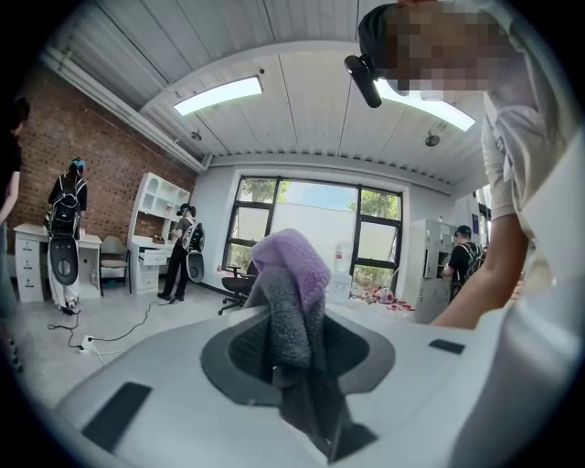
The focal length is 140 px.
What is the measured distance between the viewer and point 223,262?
2.873 m

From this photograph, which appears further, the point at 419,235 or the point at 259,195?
the point at 259,195

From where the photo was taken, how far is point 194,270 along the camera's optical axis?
6.049ft

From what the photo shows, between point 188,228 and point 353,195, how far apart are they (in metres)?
3.033

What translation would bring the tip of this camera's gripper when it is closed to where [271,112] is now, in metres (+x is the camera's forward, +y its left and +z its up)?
(1.507, 0.322, 1.829)

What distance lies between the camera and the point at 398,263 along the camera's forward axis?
2.279m

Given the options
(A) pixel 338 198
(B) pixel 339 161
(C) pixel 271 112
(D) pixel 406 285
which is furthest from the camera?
(A) pixel 338 198

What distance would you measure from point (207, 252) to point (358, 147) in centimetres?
359.7

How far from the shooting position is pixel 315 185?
283.9 cm

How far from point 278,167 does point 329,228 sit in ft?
5.338

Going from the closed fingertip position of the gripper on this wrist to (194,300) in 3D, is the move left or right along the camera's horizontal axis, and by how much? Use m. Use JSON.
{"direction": "left", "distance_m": 1.684}

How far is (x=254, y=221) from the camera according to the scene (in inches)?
117.94

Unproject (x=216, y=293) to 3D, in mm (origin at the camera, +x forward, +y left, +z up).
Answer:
(2423, 1543, -1194)

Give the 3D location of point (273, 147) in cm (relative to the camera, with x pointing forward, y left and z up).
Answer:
(243.4, 38.6, 170.4)

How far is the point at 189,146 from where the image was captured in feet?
8.026

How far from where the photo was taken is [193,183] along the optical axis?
296.7cm

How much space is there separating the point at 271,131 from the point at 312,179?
1.265 meters

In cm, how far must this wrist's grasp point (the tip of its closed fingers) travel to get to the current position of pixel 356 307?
232.4

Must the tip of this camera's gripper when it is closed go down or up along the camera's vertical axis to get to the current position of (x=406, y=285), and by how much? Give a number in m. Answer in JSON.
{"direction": "down", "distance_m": 0.823}

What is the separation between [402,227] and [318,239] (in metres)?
1.733

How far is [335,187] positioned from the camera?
276.2 cm

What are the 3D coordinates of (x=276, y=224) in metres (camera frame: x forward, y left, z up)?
(2.842, 0.352, 0.205)

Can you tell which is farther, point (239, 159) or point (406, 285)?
point (239, 159)

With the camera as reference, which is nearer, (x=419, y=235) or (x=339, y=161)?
(x=419, y=235)

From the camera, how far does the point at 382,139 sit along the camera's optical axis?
1.682 meters

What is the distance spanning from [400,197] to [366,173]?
3.154 feet

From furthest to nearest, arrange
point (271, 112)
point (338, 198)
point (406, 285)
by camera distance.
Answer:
point (338, 198) → point (406, 285) → point (271, 112)
